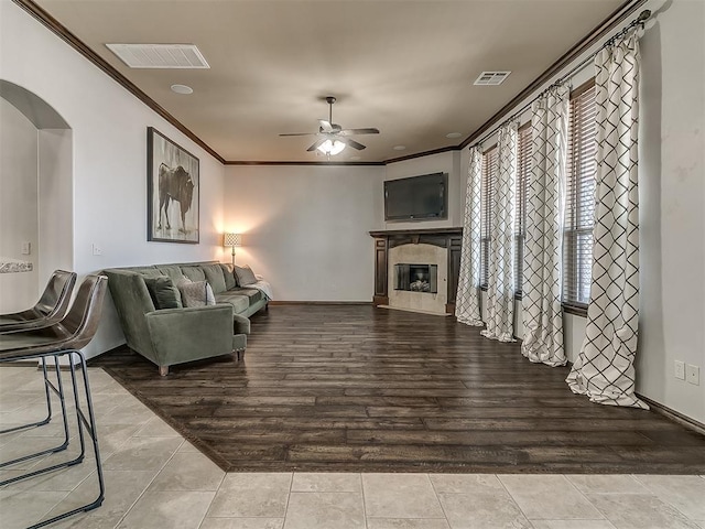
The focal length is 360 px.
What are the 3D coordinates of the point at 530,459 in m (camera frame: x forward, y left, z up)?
(1.92, -0.94, -1.03)

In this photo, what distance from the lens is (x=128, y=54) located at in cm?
337

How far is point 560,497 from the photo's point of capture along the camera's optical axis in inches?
63.9

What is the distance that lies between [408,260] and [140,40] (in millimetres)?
5090

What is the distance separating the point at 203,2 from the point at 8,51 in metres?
1.44

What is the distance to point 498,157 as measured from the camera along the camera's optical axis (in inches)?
188

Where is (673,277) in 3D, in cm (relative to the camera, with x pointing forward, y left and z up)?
(238, -211, -8)

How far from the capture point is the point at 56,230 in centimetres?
327

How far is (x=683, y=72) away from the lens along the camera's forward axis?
233cm

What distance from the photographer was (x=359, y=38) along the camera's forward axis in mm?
3154

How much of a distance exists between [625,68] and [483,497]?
3.01 m

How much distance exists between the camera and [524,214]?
166 inches

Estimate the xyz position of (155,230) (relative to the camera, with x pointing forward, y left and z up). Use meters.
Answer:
(4.71, 2.55, 0.44)

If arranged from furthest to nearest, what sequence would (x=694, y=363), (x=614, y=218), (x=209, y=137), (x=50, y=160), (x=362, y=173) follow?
(x=362, y=173), (x=209, y=137), (x=50, y=160), (x=614, y=218), (x=694, y=363)

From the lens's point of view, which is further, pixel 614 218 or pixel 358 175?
pixel 358 175

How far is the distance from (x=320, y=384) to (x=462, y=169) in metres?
4.82

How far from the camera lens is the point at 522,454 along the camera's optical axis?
6.46 feet

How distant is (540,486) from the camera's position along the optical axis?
5.58ft

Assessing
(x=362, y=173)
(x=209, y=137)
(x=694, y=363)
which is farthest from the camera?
(x=362, y=173)

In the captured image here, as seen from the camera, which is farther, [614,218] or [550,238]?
[550,238]

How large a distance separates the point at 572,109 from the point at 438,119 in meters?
1.96

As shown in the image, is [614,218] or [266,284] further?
[266,284]

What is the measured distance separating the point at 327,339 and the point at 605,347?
2.88 m
